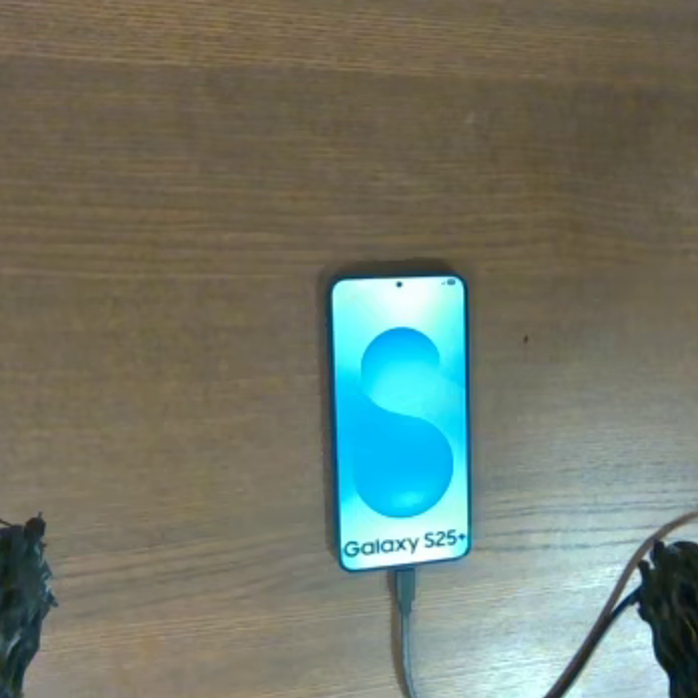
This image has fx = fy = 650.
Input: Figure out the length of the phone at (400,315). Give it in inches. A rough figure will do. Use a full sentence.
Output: The estimated length of the phone at (400,315) is 6 in.
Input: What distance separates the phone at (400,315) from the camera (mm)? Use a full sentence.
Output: From where the picture was taken, the phone at (400,315) is about 342 mm away.
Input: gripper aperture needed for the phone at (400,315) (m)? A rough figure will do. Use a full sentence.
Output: The width of the phone at (400,315) is 0.07 m.
